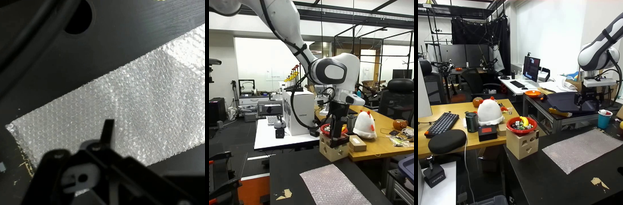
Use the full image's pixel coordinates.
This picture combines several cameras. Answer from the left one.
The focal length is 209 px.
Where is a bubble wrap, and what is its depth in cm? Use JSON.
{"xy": [143, 97], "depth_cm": 42.9}
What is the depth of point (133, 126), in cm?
43.9
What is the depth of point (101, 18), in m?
0.415
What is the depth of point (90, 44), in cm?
42.4
